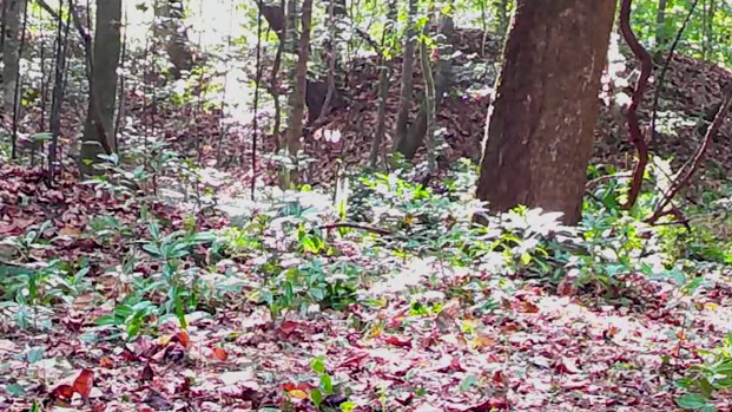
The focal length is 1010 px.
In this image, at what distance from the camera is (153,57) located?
1482cm

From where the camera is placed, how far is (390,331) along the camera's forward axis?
17.0ft

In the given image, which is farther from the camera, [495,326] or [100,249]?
[100,249]

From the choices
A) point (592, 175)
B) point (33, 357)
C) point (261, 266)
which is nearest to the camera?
point (33, 357)

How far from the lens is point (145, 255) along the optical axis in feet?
22.8

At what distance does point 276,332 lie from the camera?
5.00 metres

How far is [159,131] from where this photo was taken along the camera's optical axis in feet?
49.5

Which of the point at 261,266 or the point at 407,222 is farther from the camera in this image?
the point at 407,222

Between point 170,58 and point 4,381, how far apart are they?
45.6 feet

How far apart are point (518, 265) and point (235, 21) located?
1110 centimetres

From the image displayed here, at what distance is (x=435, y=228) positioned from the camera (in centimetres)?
750

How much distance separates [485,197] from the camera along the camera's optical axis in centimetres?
740

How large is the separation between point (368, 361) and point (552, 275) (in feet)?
7.99

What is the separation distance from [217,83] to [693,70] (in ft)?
25.9

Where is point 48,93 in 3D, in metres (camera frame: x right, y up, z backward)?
(-4.09, 1.44, -13.27)

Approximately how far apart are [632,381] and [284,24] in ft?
30.4

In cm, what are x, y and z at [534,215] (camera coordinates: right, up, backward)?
(106, -6, -636)

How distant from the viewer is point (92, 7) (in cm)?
1485

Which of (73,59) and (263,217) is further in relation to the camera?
(73,59)

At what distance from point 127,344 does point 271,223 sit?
7.75 ft

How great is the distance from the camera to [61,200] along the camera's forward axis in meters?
8.59

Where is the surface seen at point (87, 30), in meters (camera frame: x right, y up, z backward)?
(-3.10, 1.95, -11.49)

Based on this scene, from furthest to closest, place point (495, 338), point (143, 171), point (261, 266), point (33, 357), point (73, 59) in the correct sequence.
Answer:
point (73, 59) → point (143, 171) → point (261, 266) → point (495, 338) → point (33, 357)
